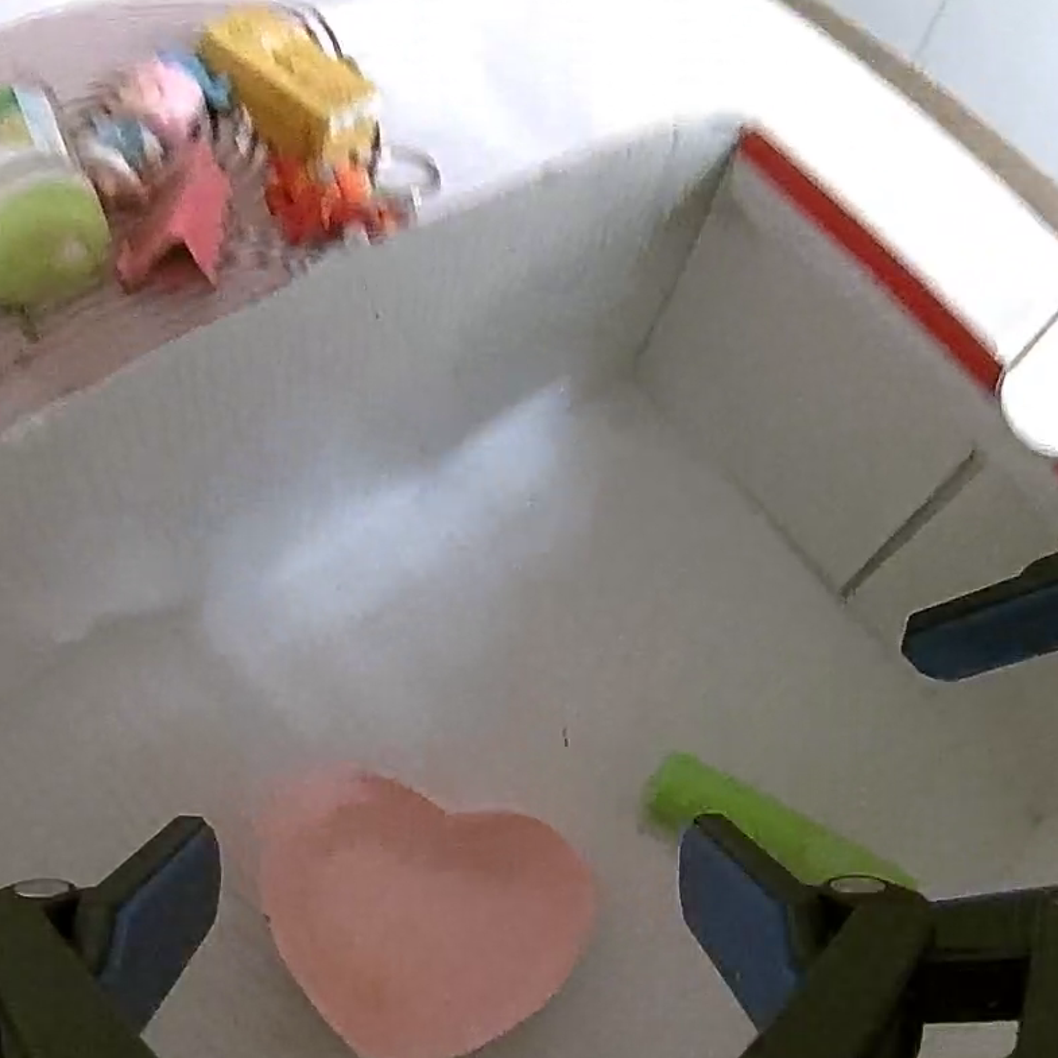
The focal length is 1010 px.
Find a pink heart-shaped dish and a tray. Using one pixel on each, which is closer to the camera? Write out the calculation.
Pink heart-shaped dish: pixel (430, 923), depth ~ 21.8 cm
Tray: pixel (418, 550), depth ~ 28.3 cm
Compare the depths: 21.8 < 28.3
Closer: pink heart-shaped dish
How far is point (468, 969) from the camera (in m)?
0.21
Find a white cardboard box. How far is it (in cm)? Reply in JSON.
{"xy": [329, 452], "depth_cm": 23.5}
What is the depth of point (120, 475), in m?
0.18
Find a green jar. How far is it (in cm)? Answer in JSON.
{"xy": [33, 216], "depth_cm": 27.6}
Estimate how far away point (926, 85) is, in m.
1.74
